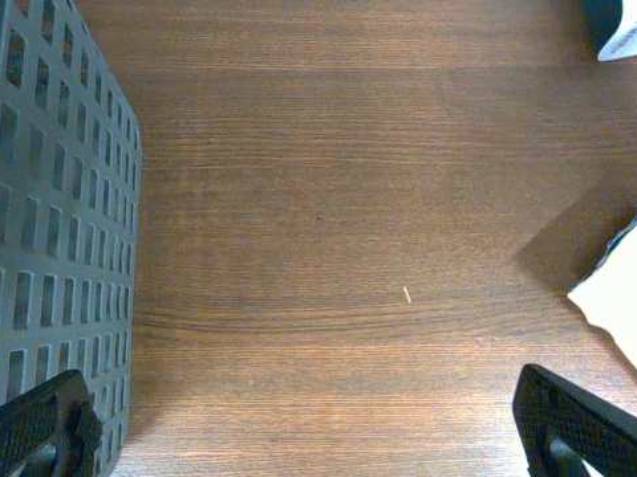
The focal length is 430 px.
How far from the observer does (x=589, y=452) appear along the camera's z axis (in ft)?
0.238

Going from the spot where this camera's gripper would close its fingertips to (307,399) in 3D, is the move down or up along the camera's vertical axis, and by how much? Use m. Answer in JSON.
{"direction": "down", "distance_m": 0.116}

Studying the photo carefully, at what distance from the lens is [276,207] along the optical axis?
0.429 metres

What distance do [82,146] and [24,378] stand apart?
14.9 centimetres

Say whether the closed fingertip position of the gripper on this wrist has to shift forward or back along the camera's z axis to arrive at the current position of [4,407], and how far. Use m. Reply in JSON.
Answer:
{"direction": "back", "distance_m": 0.024}

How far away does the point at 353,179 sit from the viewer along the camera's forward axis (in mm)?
435

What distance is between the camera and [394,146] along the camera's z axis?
44.2cm

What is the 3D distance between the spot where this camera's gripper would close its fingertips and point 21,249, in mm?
179

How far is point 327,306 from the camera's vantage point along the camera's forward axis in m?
0.414

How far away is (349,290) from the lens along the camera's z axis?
1.367 feet

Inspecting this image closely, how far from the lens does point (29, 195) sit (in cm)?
20.9

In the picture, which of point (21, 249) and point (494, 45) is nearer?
point (21, 249)

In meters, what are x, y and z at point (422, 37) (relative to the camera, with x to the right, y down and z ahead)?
(0.111, -0.216, 0.463)

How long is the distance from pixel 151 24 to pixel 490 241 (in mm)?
423

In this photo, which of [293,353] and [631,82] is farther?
[631,82]

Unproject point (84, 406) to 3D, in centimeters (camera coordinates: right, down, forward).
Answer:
(-5.1, 3.7, 9.2)

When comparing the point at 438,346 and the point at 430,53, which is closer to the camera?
the point at 438,346

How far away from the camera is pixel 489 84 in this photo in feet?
1.496

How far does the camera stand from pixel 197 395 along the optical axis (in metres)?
0.397

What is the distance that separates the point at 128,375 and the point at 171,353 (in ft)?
0.139

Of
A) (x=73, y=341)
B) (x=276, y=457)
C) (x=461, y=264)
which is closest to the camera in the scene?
(x=73, y=341)

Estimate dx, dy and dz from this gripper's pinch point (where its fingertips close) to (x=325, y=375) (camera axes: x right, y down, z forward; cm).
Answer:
(1.0, 9.4, 30.8)

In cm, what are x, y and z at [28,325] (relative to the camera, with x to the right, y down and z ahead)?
(-14.5, 4.3, 20.9)

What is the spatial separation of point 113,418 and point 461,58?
1.571 ft

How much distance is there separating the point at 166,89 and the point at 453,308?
1.203ft

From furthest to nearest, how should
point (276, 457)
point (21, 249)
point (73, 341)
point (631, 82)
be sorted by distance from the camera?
point (631, 82)
point (276, 457)
point (73, 341)
point (21, 249)

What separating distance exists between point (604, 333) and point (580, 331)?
2.3 cm
